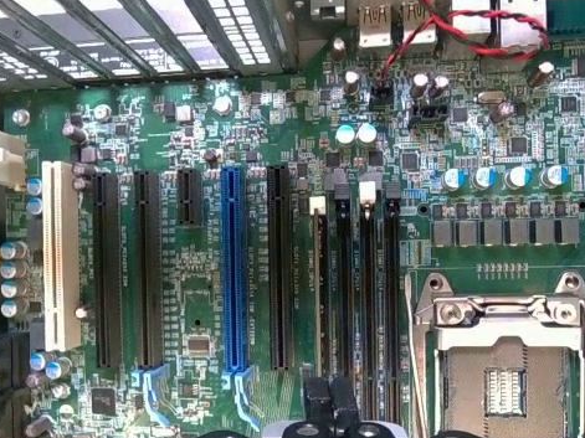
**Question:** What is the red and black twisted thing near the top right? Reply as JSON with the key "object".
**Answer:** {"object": "wire"}

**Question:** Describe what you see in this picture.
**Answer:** A green computer motherboard fills most of the view, with rows of long slots, small capacitors and chips. A processor socket in a metal frame sits at the lower right, and a twisted red and black wire runs near the ports at the top. The dark tips of a gripper show at the bottom edge.

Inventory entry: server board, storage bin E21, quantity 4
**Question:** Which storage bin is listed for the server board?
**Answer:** Bin E21

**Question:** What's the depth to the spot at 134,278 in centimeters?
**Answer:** 22.5cm.

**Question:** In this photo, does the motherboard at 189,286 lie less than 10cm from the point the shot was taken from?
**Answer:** Nope.

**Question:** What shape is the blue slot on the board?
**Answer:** Long, narrow rectangle

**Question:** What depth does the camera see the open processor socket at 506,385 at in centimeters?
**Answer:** 20.3cm.

